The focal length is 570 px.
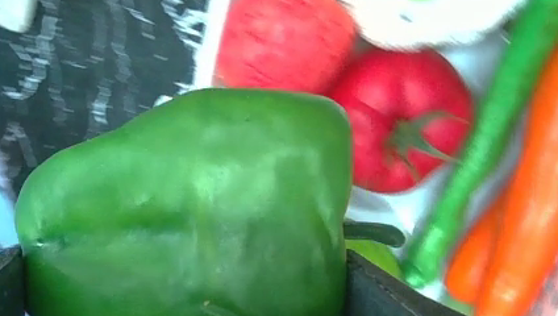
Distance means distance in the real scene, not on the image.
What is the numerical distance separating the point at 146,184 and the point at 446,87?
214mm

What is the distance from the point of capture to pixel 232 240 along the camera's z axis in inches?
4.72

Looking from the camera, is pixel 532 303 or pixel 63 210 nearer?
pixel 63 210

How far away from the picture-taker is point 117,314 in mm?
122

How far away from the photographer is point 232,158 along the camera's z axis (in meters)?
0.123

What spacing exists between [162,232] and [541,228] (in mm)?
231

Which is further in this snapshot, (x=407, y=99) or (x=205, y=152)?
(x=407, y=99)

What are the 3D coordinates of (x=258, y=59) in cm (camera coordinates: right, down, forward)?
(-1.1, -4.7, 28.0)

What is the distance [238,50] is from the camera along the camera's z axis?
28.2 cm

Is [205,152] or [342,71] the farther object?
[342,71]

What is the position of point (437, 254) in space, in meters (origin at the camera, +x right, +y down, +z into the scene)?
(0.090, 0.057, 0.347)

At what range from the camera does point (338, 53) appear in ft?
0.946

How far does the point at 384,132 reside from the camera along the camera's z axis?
299mm

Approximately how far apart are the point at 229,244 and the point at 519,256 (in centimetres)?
22.5

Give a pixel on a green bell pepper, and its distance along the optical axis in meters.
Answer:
(188, 220), 0.120 meters

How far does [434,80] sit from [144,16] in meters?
0.211

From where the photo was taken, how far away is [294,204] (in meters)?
0.124

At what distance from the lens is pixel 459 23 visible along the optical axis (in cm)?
27.1
